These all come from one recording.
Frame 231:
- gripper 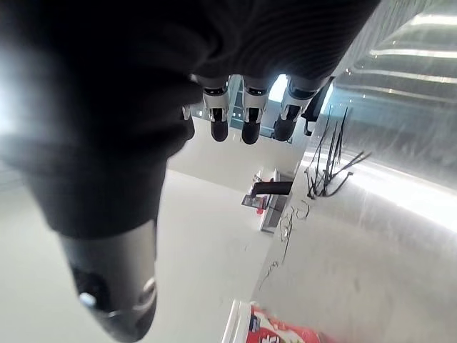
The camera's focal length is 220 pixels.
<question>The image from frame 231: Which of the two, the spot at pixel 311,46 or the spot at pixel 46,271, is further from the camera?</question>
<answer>The spot at pixel 46,271</answer>
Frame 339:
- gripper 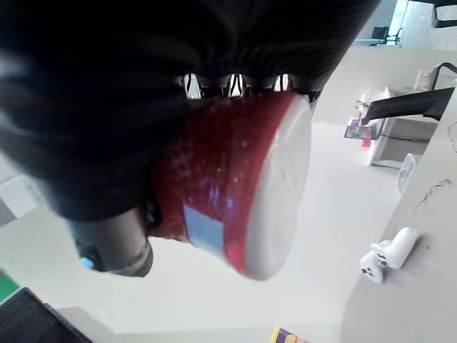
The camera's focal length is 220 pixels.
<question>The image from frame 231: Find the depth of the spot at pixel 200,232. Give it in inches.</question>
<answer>58.7 inches</answer>
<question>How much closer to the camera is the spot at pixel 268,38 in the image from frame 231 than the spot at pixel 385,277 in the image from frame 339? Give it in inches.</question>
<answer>17.4 inches</answer>
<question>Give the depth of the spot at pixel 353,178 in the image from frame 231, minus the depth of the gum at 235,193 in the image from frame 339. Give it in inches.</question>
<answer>9.3 inches</answer>
